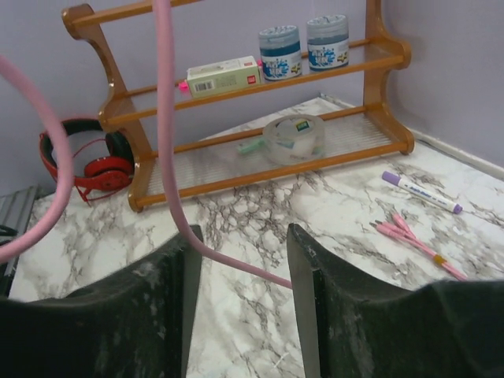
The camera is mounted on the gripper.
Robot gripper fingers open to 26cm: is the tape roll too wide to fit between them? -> nope
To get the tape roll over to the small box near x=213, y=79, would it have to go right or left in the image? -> left
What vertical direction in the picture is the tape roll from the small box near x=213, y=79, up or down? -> down
